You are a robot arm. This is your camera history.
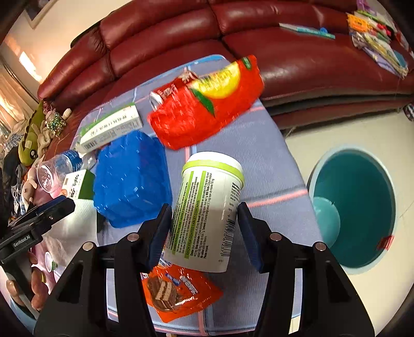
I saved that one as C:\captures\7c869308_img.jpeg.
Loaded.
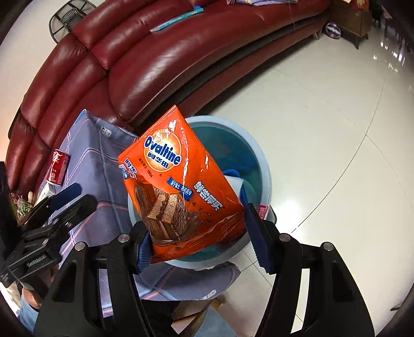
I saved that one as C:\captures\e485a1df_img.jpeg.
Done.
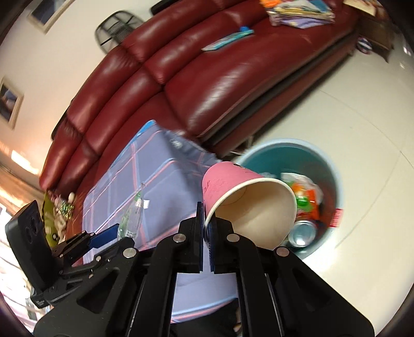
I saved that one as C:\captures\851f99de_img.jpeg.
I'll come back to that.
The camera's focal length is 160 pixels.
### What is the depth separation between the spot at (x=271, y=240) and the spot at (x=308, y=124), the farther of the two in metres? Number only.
0.570

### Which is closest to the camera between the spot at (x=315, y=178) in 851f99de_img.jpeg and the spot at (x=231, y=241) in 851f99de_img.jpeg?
spot at (x=231, y=241) in 851f99de_img.jpeg

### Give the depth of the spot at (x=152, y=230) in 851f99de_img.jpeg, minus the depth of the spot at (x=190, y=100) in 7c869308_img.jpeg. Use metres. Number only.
0.102

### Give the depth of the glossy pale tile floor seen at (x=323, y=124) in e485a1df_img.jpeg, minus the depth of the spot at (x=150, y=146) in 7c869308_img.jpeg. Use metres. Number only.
0.337

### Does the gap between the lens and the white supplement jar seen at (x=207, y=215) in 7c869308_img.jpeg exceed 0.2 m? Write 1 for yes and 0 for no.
0

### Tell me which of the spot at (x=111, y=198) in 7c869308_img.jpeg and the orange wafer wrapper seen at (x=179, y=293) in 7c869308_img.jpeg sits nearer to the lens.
orange wafer wrapper seen at (x=179, y=293) in 7c869308_img.jpeg

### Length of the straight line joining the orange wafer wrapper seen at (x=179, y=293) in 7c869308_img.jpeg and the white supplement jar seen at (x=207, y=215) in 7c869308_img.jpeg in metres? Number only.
0.116

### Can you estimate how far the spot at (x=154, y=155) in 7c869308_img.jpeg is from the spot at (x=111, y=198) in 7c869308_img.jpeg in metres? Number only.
0.087

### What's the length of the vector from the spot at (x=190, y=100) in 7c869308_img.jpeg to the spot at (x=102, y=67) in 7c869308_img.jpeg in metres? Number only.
1.047

